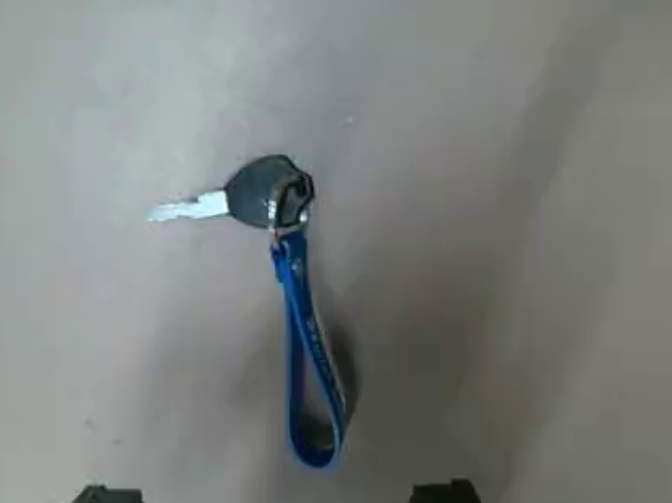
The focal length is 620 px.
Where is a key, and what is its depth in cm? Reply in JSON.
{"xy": [246, 198], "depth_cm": 24.2}
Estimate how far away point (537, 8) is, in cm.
23.7
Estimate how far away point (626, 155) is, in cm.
25.0
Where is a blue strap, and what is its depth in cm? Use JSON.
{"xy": [315, 439], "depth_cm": 26.9}
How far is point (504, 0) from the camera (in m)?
0.235
